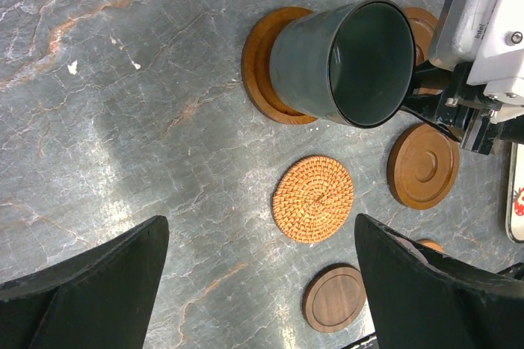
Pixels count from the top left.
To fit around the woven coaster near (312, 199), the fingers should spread 9.9 cm.
